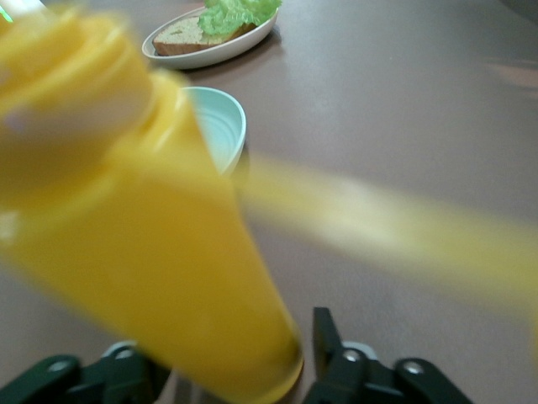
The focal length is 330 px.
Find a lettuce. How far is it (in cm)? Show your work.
Location: (224, 16)
Edges: (200, 17), (271, 17)
Apparent size = 271 − 200 = 71 px
Real size ≈ 9.6 cm
Depth = focal length × real size ÷ apparent size = 330 × 9.6 ÷ 71 = 44.6 cm
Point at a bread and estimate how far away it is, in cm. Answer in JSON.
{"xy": [181, 38], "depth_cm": 44.1}
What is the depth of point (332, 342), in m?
0.122
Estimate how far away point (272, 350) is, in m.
0.113
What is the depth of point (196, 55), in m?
0.389
